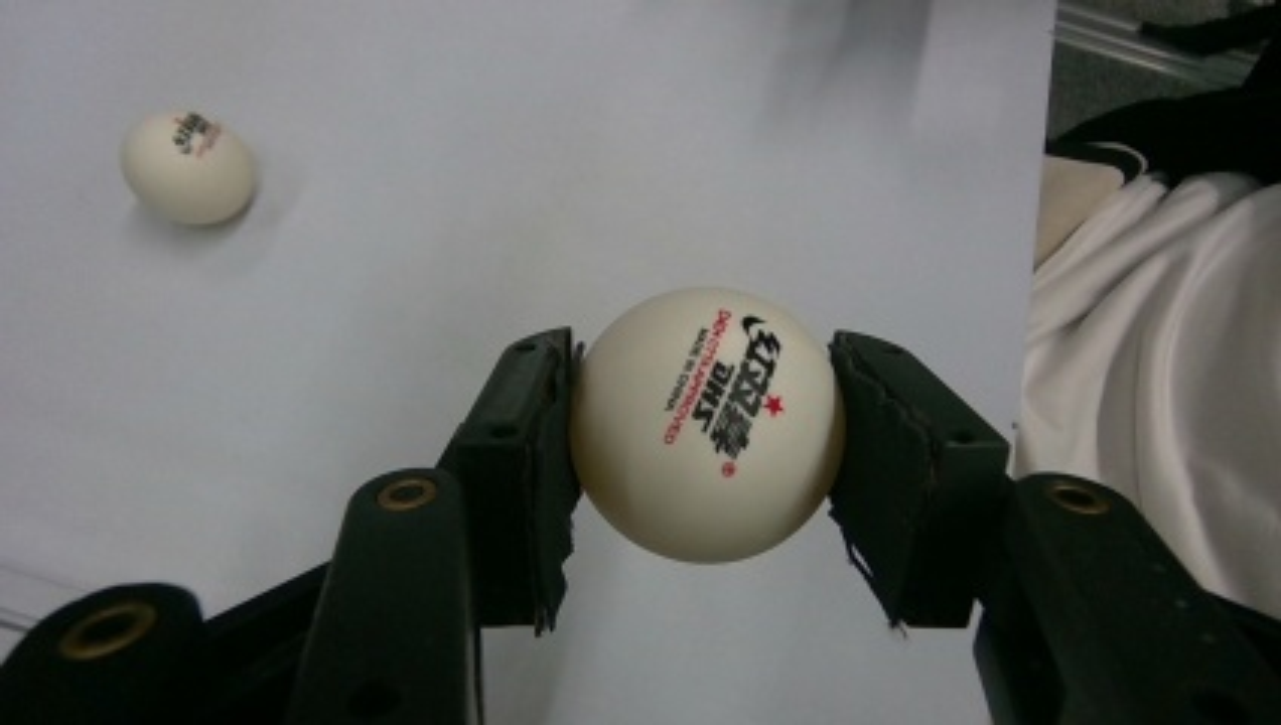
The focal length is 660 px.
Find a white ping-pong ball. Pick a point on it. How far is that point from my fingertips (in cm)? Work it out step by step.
Where the fingertips would meet: at (700, 400), depth ≈ 11.2 cm
White ping-pong ball: at (185, 158), depth ≈ 22.0 cm
Forward = object depth − fingertip depth = 22.0 − 11.2 = 10.8 cm
Right of the fingertips ≈ -16.4 cm
Down from the fingertips ≈ -7.5 cm
Distance = √(forward² + right² + down²) = √(10.8² + (-16.4)² + (-7.5)²) = 21.0 cm
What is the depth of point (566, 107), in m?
0.277
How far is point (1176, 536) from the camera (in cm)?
25.3
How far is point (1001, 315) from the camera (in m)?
0.253
